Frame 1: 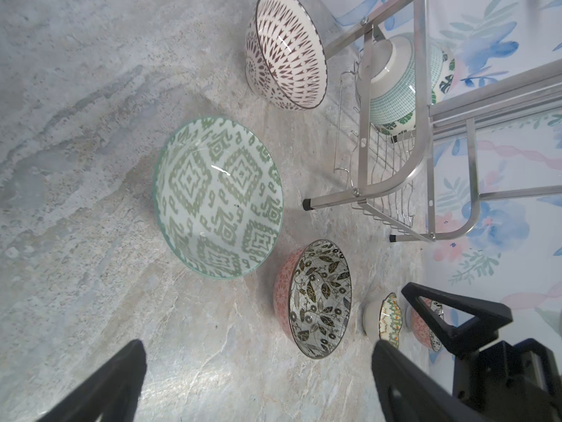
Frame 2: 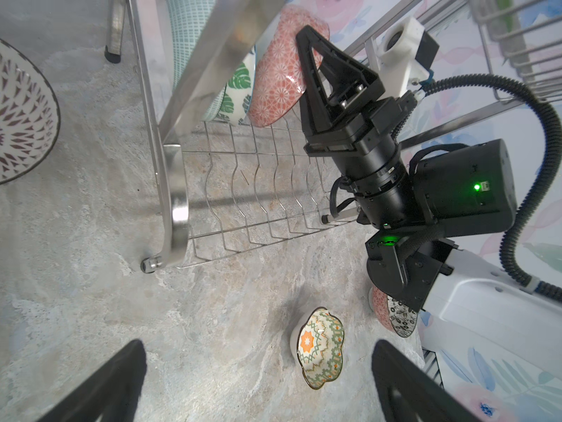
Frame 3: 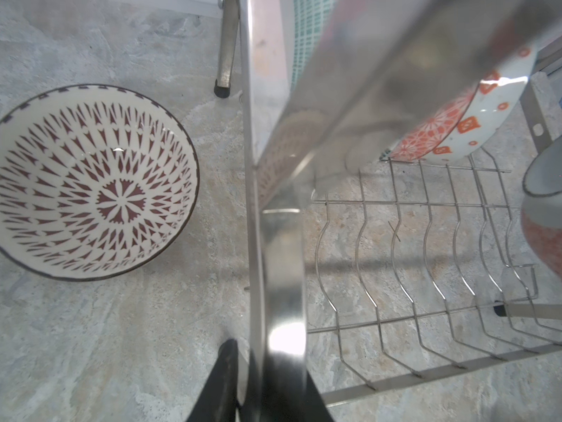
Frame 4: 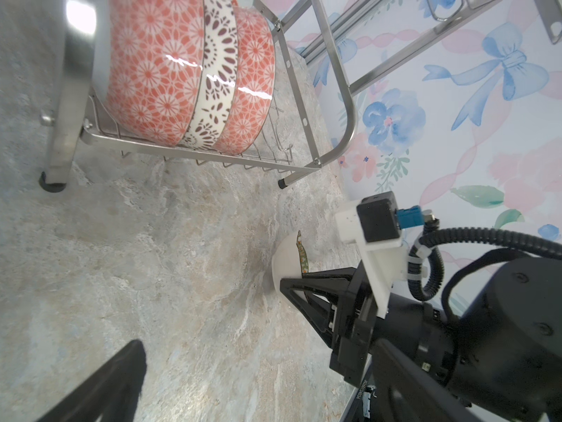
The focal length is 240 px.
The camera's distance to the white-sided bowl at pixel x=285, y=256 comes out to 29.1 cm.
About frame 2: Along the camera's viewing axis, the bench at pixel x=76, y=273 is 20.6 cm out.
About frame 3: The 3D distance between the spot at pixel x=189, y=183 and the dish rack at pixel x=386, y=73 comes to 14.5 cm.
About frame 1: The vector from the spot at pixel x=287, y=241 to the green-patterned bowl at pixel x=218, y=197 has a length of 12.0 cm.
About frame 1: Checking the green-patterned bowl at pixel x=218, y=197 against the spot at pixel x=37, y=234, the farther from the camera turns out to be the green-patterned bowl at pixel x=218, y=197.
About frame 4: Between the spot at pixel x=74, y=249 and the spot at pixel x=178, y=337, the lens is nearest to the spot at pixel x=74, y=249.
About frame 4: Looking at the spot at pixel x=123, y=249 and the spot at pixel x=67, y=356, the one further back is the spot at pixel x=123, y=249.
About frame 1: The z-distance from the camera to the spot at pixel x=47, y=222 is 14.4 cm.
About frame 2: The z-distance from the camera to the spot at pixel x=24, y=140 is 18.6 cm.
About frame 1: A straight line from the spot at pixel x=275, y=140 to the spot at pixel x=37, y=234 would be 24.7 cm long.
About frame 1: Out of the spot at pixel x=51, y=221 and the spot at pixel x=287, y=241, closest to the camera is the spot at pixel x=51, y=221.
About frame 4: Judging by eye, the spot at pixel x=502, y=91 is 53.0 cm from the camera.
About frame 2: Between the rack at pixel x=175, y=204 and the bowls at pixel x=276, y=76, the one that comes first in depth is the rack.
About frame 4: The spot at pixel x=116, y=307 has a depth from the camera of 18.3 cm.
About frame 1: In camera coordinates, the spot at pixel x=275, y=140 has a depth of 31.0 cm.
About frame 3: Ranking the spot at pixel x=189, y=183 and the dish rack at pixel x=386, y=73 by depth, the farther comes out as the spot at pixel x=189, y=183.
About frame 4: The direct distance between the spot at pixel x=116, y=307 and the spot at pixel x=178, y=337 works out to 6.3 cm.
